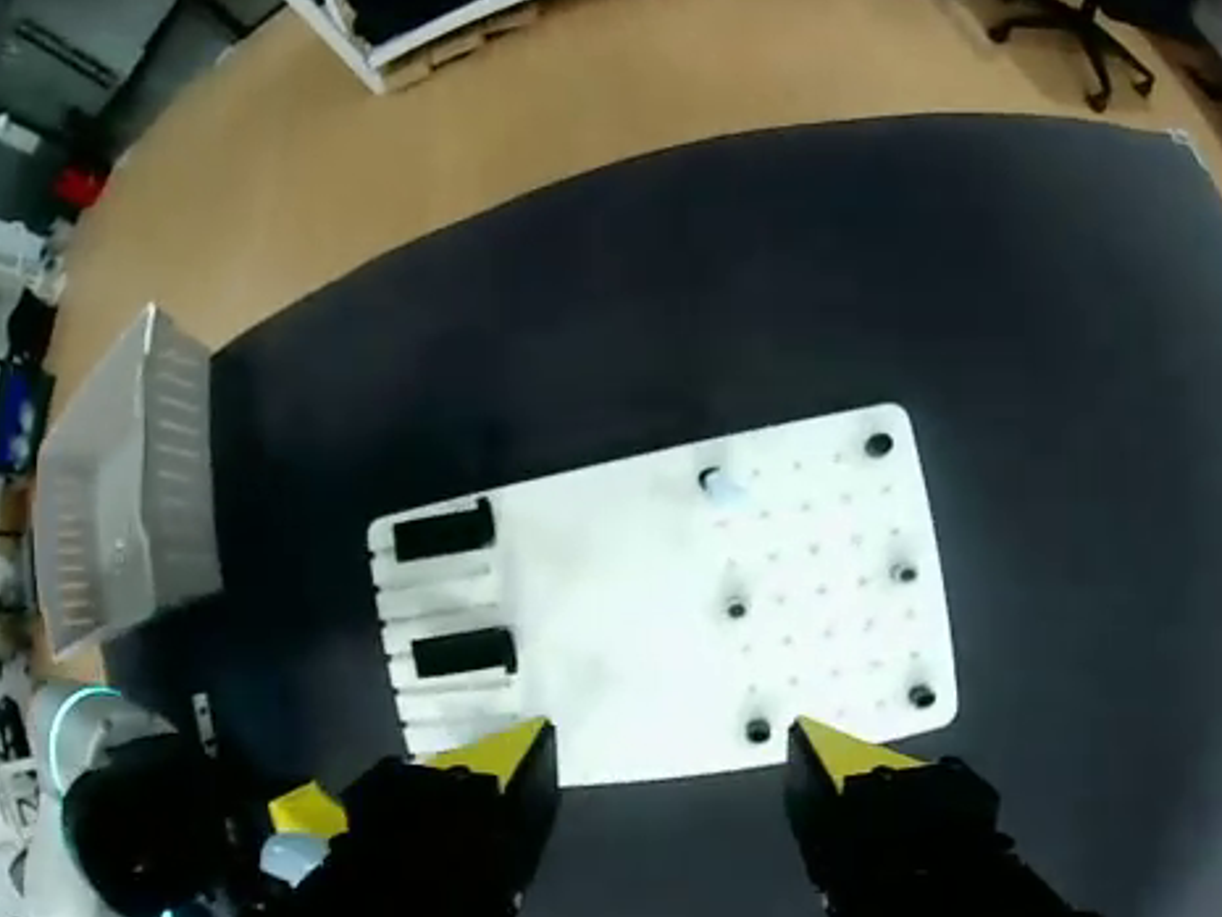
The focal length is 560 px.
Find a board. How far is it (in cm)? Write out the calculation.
Position in the image: (681, 603)
Edges: (634, 459), (697, 776)
Apparent size = sqrt((697 - 634)**2 + (776 - 459)**2) = 323 px
Physical size ~ 16.0 cm
Distance from the camera = focal length * physical size / apparent size = 560 * 16.0 / 323 = 27.7 cm
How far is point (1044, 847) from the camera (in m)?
0.237
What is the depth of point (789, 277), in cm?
26.9
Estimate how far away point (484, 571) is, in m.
0.274
